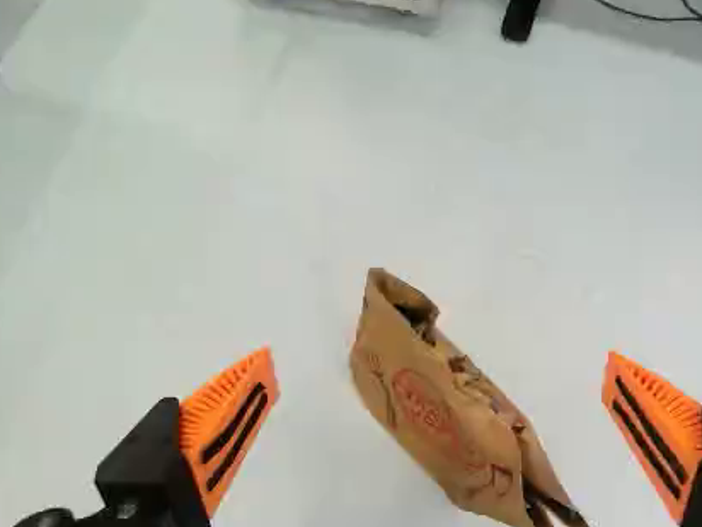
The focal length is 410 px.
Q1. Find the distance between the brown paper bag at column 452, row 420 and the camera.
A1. 49.4 centimeters

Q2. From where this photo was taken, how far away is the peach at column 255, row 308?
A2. This image doesn't seem to have a peach in it.

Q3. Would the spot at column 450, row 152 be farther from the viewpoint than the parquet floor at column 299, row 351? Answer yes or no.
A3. The camera can't see the parquet floor from here.

